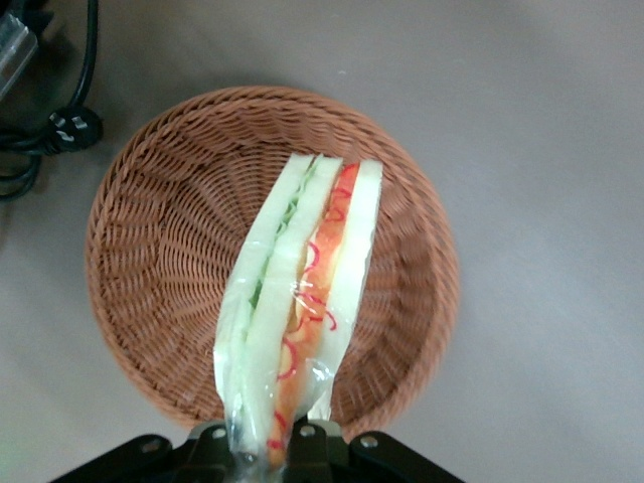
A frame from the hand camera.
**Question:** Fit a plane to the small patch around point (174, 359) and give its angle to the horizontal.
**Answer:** roughly 58 deg

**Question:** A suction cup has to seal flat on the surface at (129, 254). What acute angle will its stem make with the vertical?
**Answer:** roughly 59 deg

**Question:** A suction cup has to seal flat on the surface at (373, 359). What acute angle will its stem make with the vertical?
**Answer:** roughly 51 deg

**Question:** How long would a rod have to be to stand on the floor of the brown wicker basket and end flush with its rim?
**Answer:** roughly 4.2cm

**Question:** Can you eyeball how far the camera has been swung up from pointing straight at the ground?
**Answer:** roughly 13 deg

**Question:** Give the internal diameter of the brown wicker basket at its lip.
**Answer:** roughly 26.4cm

